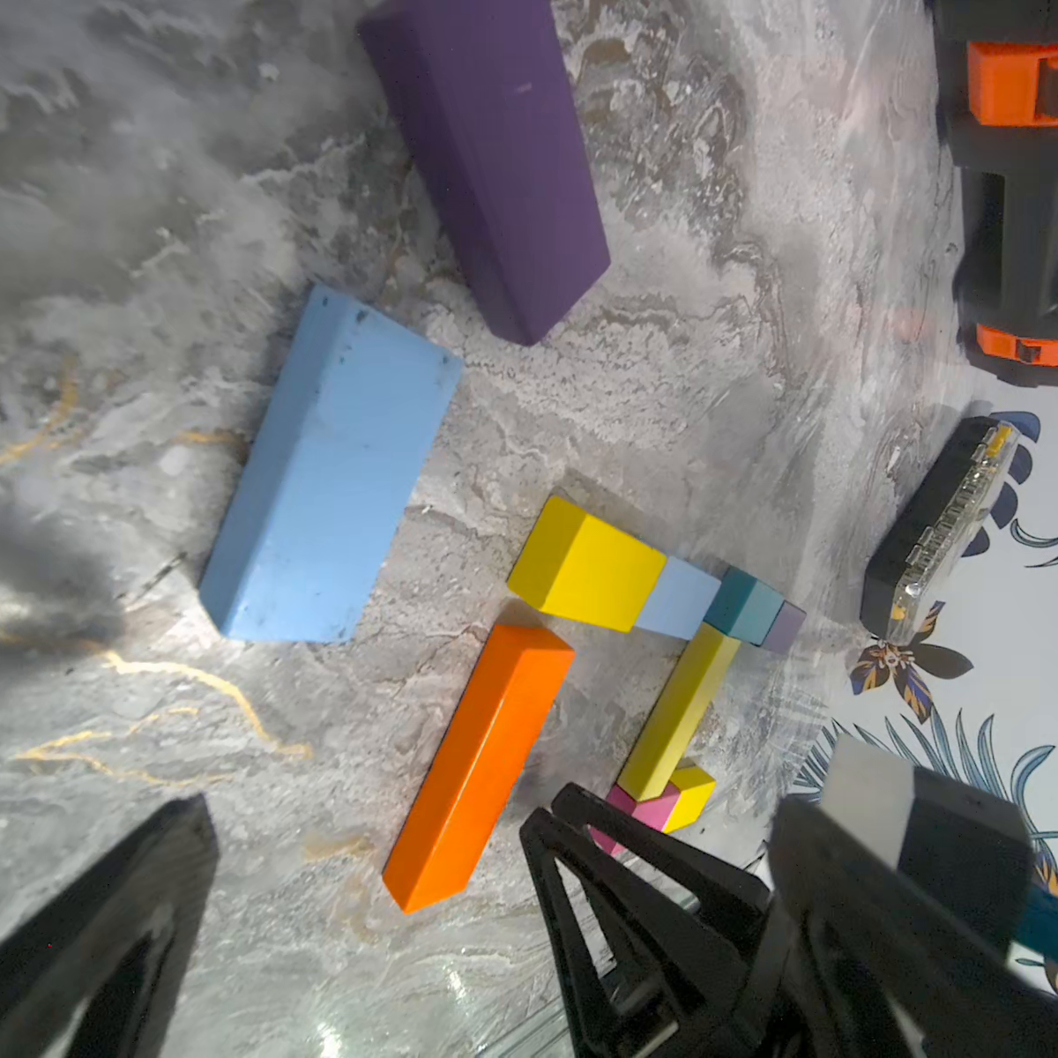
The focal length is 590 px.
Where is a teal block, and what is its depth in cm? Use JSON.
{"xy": [747, 604], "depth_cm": 28.8}
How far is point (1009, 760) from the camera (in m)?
0.625
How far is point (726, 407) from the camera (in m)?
0.230
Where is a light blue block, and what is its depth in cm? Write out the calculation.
Position in the image: (365, 387)
Opposite edges: (267, 640), (391, 320)
Span in pixels = √((391 - 267)² + (640 - 320)²) = 343 px
Actual span ≈ 6.0 cm
Depth = focal length · actual span / span in pixels = 590 · 6.0 / 343 = 10.3 cm
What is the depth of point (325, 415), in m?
0.102
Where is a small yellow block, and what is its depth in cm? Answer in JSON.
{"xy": [694, 784], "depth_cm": 35.7}
